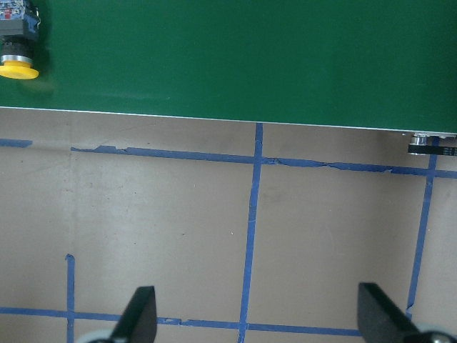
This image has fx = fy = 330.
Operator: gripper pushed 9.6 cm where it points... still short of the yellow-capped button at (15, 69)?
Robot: yes
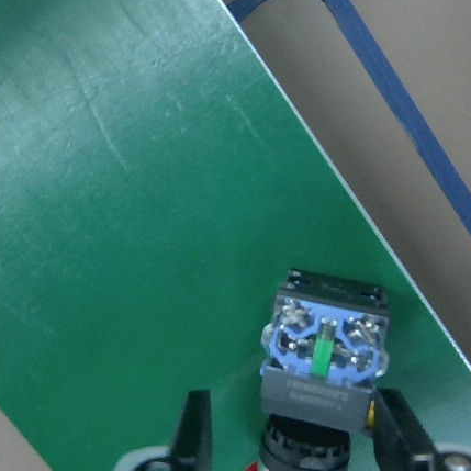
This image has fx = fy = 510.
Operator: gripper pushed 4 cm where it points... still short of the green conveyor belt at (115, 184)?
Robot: no
